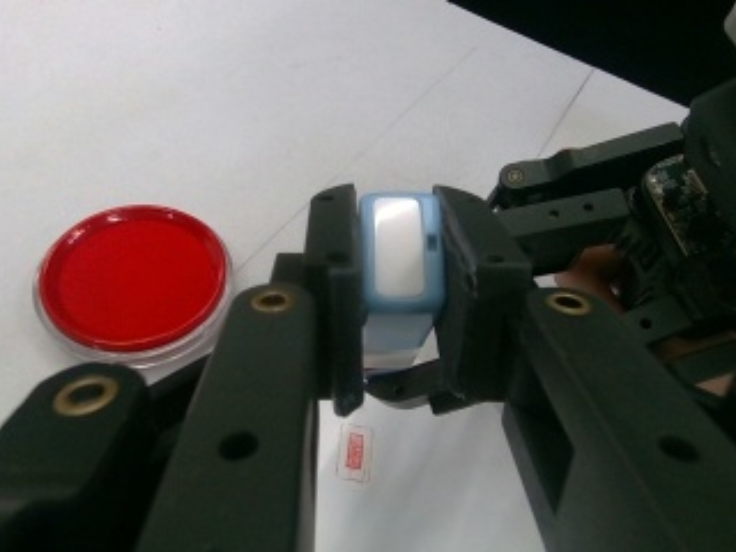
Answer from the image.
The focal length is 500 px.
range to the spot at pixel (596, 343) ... 7.0 centimetres
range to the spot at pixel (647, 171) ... 15.6 centimetres
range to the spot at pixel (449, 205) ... 10.4 centimetres
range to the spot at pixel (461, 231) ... 9.4 centimetres
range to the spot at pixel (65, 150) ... 26.2 centimetres
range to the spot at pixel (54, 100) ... 28.1 centimetres
